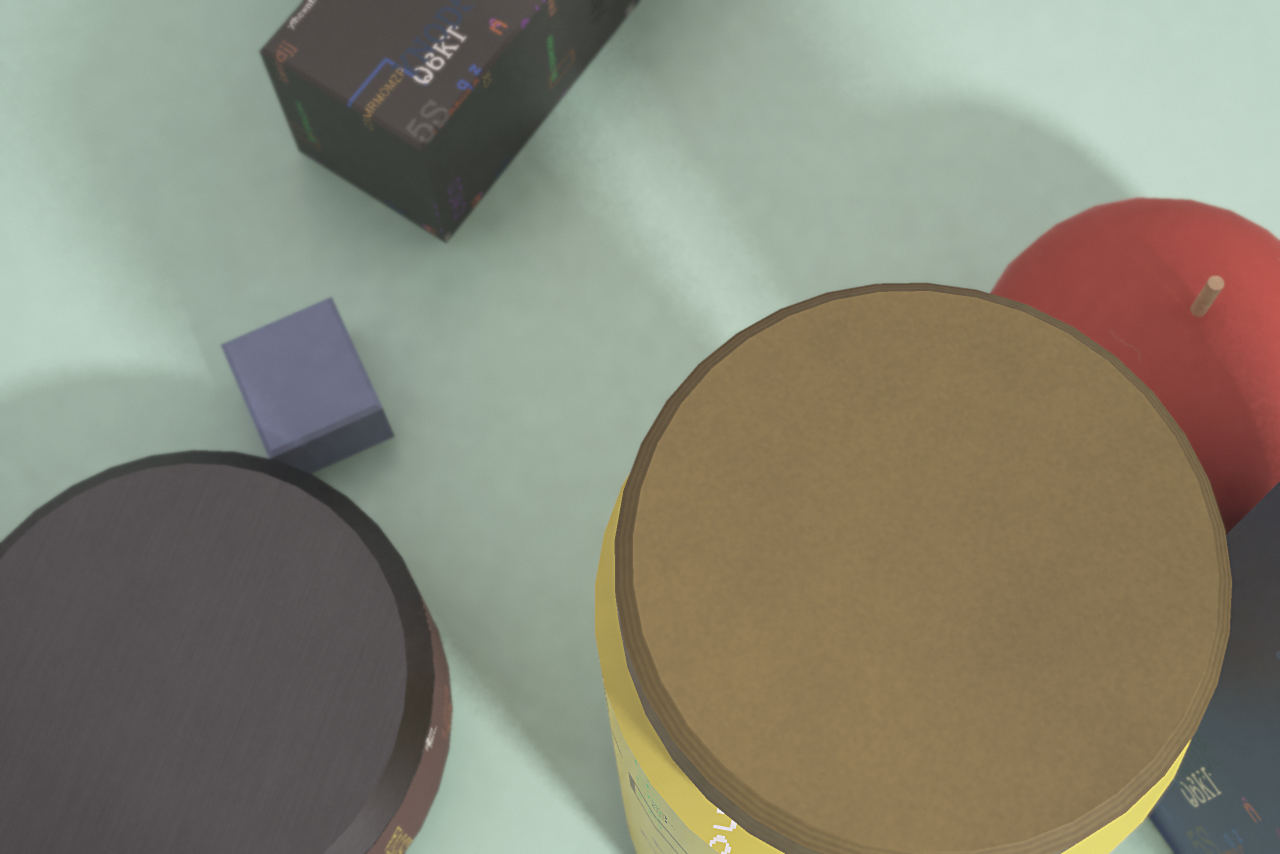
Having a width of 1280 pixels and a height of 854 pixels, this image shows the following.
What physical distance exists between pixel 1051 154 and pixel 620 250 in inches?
3.60

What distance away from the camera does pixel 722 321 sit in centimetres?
35.3

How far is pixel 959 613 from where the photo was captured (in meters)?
0.184

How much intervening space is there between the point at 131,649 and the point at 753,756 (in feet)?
0.495

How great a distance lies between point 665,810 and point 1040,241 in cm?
14.7

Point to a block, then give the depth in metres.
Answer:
[307,389], 0.331 metres

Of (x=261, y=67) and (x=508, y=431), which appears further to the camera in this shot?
(x=261, y=67)

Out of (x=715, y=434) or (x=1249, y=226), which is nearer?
(x=715, y=434)

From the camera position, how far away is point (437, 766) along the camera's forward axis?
1.017ft

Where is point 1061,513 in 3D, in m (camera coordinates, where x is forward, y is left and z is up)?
(0.188, -0.045, -0.009)

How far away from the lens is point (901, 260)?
1.172 feet

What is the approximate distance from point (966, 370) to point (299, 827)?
0.480 feet

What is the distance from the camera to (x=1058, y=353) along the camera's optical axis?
195mm

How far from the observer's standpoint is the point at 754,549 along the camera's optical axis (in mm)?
187

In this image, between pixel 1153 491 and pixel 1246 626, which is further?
pixel 1246 626

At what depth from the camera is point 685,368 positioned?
350 millimetres

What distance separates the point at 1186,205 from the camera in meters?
0.303

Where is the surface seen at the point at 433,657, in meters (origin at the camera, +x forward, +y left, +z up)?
(0.299, 0.035, -0.039)
